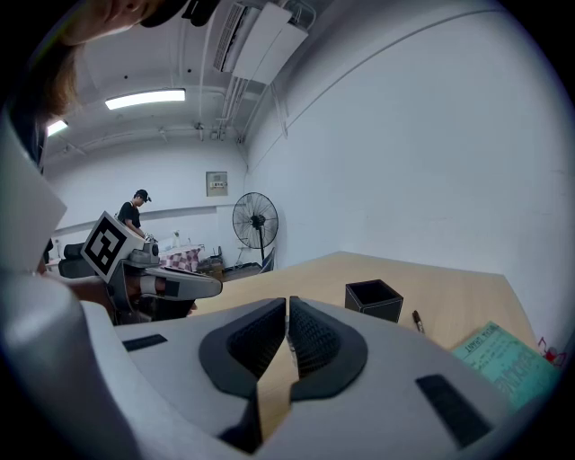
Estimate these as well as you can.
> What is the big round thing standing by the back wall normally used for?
Blowing air to cool the room.
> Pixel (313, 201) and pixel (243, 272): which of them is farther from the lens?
Pixel (243, 272)
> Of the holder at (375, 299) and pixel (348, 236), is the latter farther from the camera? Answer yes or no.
Yes
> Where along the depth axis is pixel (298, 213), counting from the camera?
~4.6 ft
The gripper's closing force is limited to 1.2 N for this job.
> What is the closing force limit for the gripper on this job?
The gripper's closing force is limited to 1.2 N.
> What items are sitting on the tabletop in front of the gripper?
A black open box, a pen and a green printed item.
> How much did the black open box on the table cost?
Can't tell from the photo.
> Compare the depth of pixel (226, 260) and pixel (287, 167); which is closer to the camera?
Pixel (287, 167)
